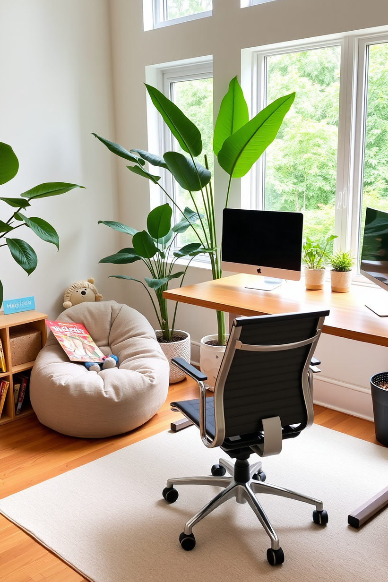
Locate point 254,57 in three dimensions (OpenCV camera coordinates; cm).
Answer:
(38, -147, 363)

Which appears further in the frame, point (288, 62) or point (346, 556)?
point (288, 62)

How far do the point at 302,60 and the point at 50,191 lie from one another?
67.9 inches

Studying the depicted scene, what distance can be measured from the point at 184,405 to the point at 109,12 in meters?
3.15

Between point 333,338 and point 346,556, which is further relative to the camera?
point 333,338

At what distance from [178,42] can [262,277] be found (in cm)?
170

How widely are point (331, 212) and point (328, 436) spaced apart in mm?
1280

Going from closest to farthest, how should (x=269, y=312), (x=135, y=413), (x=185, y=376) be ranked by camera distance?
(x=269, y=312)
(x=135, y=413)
(x=185, y=376)

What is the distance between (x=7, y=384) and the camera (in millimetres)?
3407

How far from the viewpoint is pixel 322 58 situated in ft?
10.9

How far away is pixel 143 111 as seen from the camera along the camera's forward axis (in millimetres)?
4184

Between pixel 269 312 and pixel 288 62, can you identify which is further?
pixel 288 62

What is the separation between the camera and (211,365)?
3676 mm

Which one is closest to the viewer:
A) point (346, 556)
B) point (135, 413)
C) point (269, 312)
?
point (346, 556)

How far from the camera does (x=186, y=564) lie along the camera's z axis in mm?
2186

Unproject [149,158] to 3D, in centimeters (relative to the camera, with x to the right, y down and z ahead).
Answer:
(-28, -82, 359)

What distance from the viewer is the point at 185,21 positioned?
3.90 m

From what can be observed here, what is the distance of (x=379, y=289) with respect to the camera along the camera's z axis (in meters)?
3.12

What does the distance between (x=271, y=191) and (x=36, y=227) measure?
5.46 ft

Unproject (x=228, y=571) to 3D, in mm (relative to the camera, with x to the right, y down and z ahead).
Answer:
(124, 1013, 2142)

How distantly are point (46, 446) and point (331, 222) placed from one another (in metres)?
2.05

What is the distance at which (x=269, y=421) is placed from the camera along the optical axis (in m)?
2.17

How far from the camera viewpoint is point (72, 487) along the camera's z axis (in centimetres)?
270
